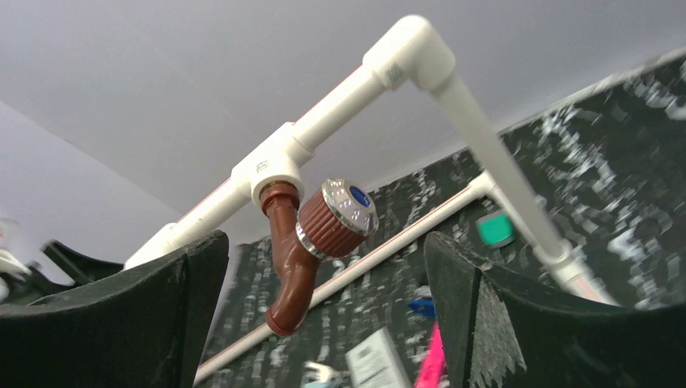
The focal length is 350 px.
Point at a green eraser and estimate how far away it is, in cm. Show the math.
Position in the image: (493, 225)
Edge pixels: (489, 214), (502, 245)
Span in pixels = √((502 − 489)² + (245 − 214)²) = 34 px
True span ≈ 5.4 cm
Depth = focal length × true span ÷ span in pixels = 350 × 5.4 ÷ 34 = 55.6 cm
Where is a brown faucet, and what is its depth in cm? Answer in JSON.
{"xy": [320, 238], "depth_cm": 17.9}
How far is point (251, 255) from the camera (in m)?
0.991
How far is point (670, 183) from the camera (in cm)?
43.6
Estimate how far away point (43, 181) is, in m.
0.750
